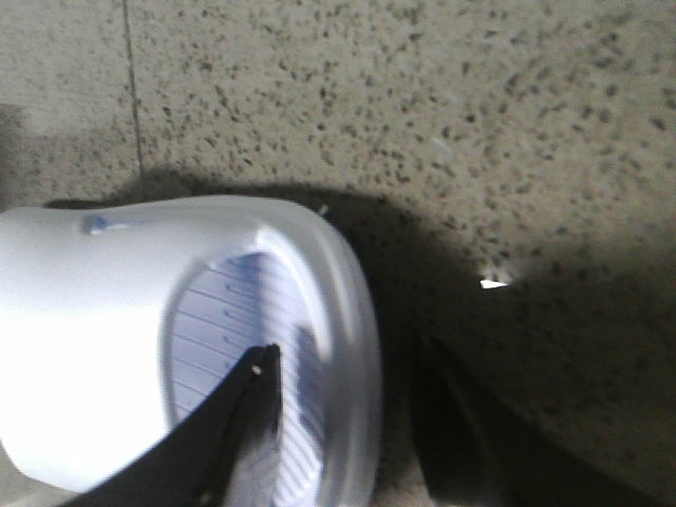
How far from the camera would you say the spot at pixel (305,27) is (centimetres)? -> 14.1
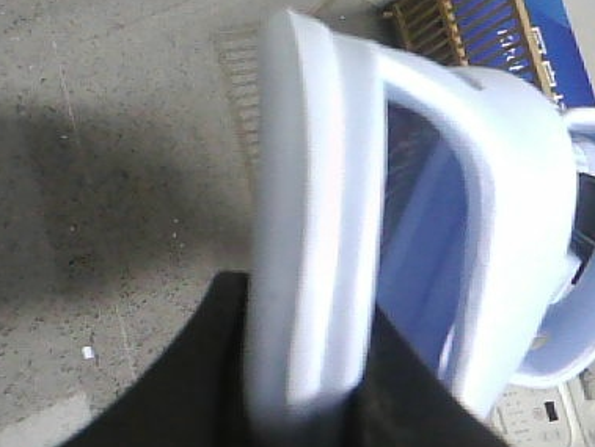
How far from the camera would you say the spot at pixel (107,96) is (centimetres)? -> 51.4
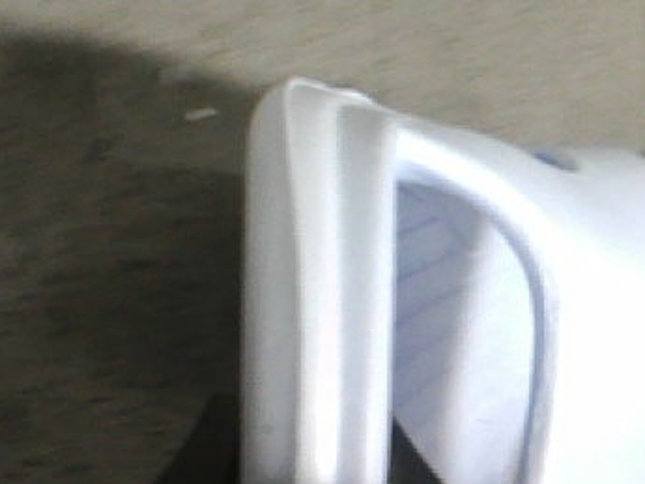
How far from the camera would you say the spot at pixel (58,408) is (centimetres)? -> 16.7
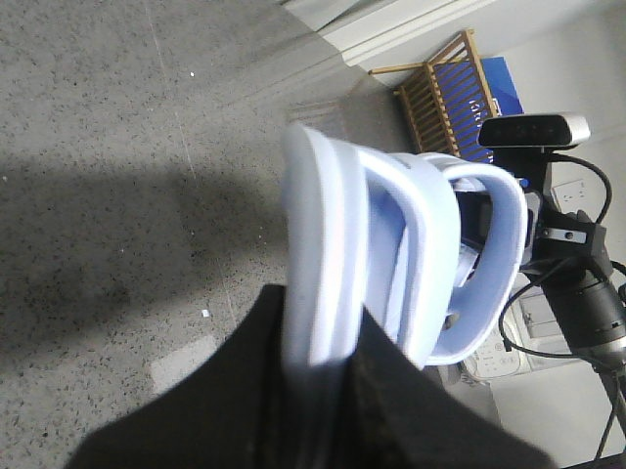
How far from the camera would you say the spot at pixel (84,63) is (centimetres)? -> 36.7
